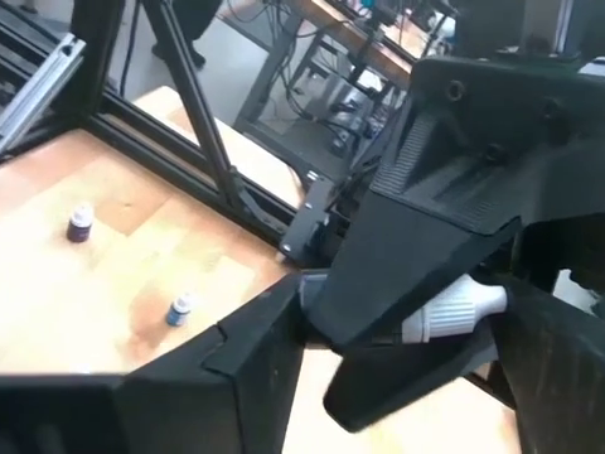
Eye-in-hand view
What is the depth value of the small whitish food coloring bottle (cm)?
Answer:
About 8.9 centimetres from the camera.
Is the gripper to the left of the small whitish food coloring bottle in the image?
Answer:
yep
